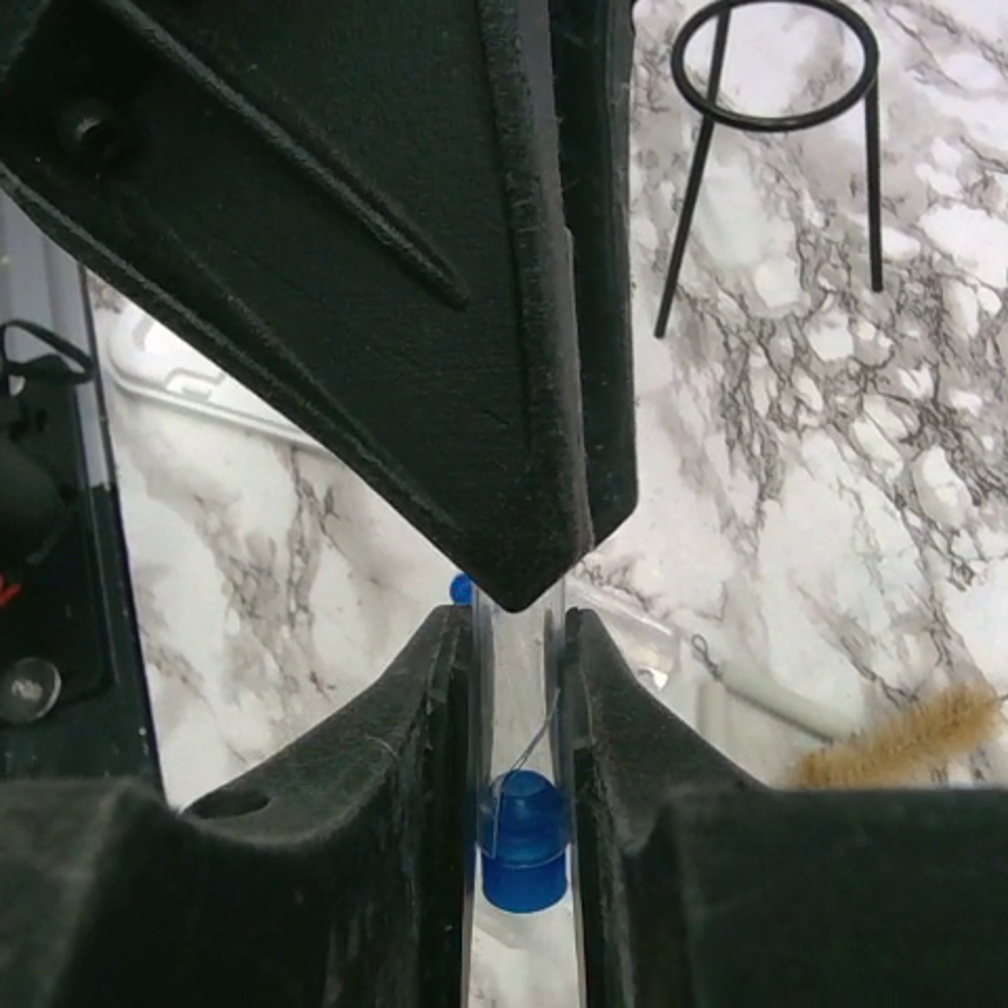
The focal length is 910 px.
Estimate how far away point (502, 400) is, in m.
0.103
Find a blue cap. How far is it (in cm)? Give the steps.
Pixel: (521, 838)
Edges: (522, 771), (522, 912)
Span in the image = 912 − 771 = 141 px
Physical span ≈ 1.8 cm
Distance = focal length × physical span / span in the image = 910 × 1.8 / 141 = 11.6 cm
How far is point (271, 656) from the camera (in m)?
0.409
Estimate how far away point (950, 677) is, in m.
0.372
